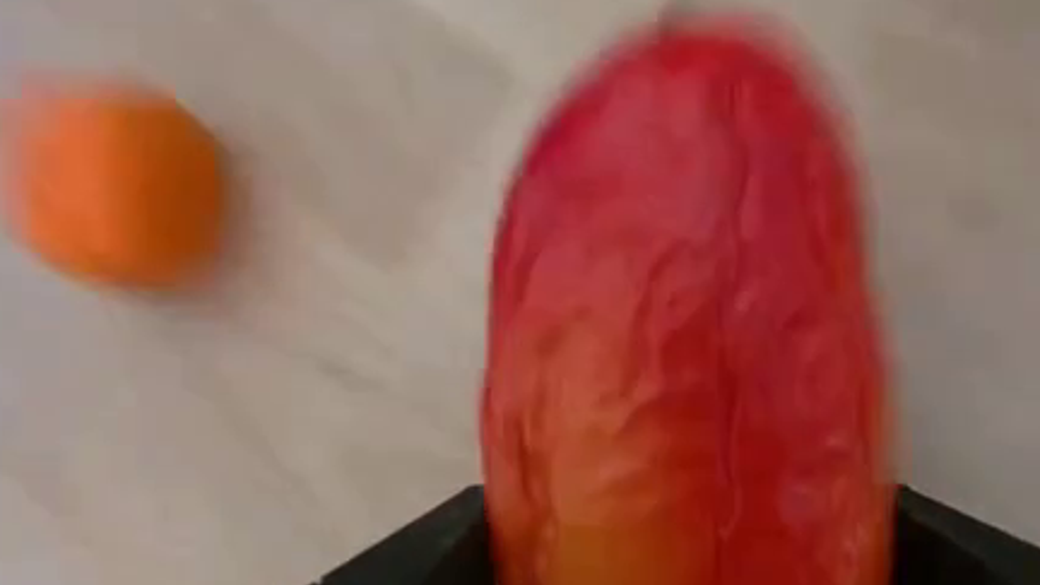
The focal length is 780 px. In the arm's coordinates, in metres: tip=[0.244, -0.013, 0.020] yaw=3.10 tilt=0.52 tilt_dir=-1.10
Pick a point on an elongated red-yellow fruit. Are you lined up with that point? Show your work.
Elongated red-yellow fruit: at (687, 415)
Going straight down, the gripper lands at: (678, 512)
Error right in the picture: about 0.006 m
Error up in the picture: about 0.012 m
Picture right, in the arm's axes = (cos(yaw), sin(yaw)) = (cos(3.10), sin(3.10)) = (-0.999, 0.042)
Picture up, in the arm's axes = (-sin(yaw), cos(yaw)) = (-0.042, -0.999)
Move = error right * picture right + error up * picture up = 0.006 * (-0.999, 0.042) + 0.012 * (-0.042, -0.999) = (-0.006, -0.012) m
Target = tip + move = (0.244, -0.013) + (-0.006, -0.012) = (0.238, -0.025) m
Length of the move = sqrt((-0.006)^2 + (-0.012)^2) = 0.013 m
Lined up (within 0.02 m)? 0.013 < 0.02, so yes
